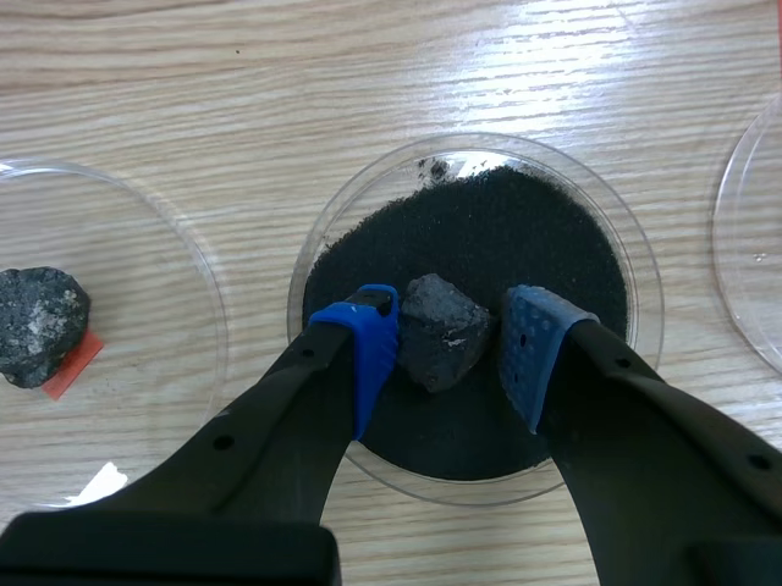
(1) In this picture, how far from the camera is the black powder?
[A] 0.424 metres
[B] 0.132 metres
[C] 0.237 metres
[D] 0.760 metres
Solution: B
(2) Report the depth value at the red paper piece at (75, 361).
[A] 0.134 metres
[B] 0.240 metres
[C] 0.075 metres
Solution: A
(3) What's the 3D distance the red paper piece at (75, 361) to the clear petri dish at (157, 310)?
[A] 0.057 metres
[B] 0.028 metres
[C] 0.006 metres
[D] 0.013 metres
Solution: B
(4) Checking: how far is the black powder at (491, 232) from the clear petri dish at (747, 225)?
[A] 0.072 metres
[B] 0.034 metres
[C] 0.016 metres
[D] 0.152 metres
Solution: A
